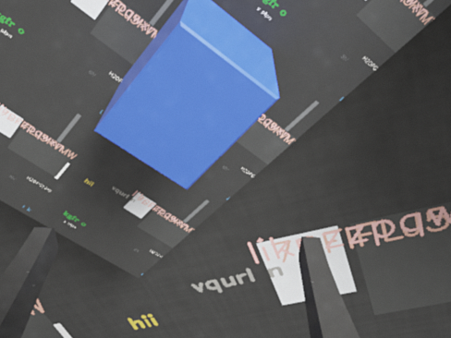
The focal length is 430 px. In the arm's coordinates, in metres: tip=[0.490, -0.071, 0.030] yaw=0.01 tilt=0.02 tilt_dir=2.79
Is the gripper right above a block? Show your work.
Block: pixel (191, 91)
Where the gripper would land: (195, 135)
Error right in the image ≈ 0.002 m
Error up in the image ≈ 0.033 m
Image right, in the arm's axes = (cos(yaw), sin(yaw)) = (cos(0.01), sin(0.01)) = (1.000, 0.010)
Image up, in the arm's axes = (-sin(yaw), cos(yaw)) = (-0.010, 1.000)
Move = error right × image right + error up × image up = 0.002 × (1.000, 0.010) + 0.033 × (-0.010, 1.000) = (0.002, 0.033) m
Goal = tip + move = (0.490, -0.071) + (0.002, 0.033) = (0.492, -0.038) m
Distance to move = √(0.002² + 0.033²) = 0.033 m
Lined up (within 0.02 m)? 0.033 ≥ 0.02, so no
